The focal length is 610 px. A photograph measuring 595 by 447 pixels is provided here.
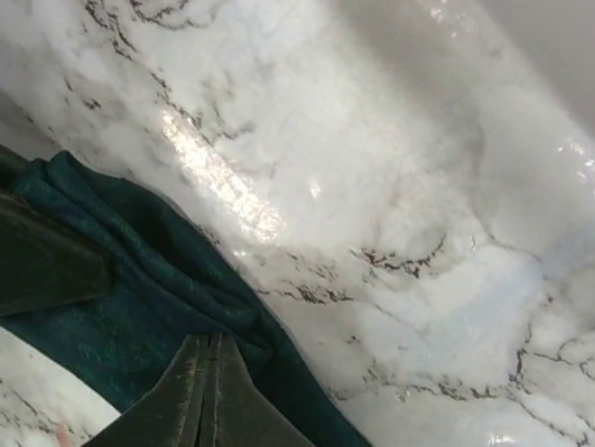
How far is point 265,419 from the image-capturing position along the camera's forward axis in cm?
9.0

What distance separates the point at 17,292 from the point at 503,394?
0.377 ft

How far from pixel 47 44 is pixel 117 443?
0.375ft

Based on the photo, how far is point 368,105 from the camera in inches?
5.57

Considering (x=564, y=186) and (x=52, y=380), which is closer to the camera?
(x=564, y=186)

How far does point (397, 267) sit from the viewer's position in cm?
14.7

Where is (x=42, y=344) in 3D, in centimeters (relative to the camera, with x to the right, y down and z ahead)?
(-6.5, 3.1, 14.8)

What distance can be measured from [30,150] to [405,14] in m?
0.10

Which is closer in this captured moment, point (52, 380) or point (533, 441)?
point (533, 441)

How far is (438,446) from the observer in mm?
152

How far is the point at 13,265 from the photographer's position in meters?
0.12

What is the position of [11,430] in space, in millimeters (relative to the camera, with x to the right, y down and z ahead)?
(-90, 65, 181)

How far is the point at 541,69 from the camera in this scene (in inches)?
5.25

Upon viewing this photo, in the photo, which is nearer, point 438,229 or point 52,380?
point 438,229

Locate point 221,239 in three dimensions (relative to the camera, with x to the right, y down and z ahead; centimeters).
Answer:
(-1.9, 0.4, 15.4)

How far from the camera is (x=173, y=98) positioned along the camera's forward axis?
150 millimetres

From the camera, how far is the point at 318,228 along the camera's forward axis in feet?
0.49

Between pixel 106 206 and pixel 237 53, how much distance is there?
0.154 feet

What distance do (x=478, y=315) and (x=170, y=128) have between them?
0.09 metres

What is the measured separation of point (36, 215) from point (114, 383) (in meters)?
0.05

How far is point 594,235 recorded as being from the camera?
0.449 feet
